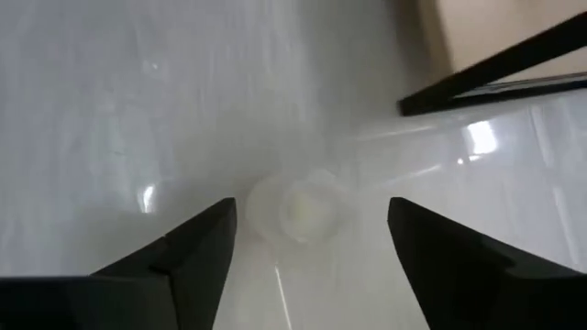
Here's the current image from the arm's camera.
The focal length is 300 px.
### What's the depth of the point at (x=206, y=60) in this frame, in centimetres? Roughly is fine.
16 centimetres, roughly.

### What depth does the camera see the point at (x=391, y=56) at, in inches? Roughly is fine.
Roughly 8 inches.

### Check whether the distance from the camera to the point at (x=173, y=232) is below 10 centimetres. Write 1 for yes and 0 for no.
1

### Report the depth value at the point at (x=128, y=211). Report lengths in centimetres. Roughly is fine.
Approximately 14 centimetres.

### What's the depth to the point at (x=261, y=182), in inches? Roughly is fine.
Estimated at 6 inches.

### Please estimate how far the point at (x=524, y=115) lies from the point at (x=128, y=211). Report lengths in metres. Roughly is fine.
0.27 metres or so.

